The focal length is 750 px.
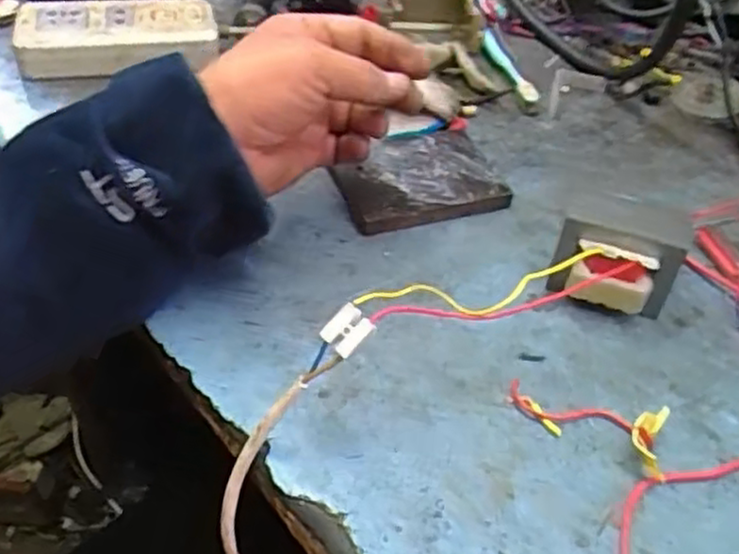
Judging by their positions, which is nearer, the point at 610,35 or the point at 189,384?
the point at 189,384

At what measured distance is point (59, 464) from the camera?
1.115 m

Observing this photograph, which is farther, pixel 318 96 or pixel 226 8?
pixel 226 8

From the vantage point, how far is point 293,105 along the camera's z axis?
0.380m

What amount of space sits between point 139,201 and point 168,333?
0.080m

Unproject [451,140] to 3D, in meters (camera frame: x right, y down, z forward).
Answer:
(0.058, -0.097, 0.536)

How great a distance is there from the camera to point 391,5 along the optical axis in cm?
59.9

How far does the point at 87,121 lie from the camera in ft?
1.191

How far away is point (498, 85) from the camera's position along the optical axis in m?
0.602

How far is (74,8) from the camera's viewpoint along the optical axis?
23.03 inches

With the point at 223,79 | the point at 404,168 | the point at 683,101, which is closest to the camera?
the point at 223,79

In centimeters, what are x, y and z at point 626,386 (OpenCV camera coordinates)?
(13.6, 5.8, 39.5)

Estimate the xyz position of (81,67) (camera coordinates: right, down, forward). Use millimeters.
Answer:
(-215, -156, 564)

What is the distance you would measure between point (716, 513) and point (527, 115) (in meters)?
0.334

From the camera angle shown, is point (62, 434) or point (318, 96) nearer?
point (318, 96)

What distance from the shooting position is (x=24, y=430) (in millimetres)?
1138

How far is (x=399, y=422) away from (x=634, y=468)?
115 millimetres

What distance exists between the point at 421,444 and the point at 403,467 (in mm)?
16

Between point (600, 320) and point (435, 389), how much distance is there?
114mm

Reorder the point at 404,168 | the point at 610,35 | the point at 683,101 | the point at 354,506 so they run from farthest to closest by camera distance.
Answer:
the point at 610,35 → the point at 683,101 → the point at 404,168 → the point at 354,506

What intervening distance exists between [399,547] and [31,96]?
0.436m

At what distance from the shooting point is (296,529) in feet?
1.107

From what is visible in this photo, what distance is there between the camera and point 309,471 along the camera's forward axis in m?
0.346
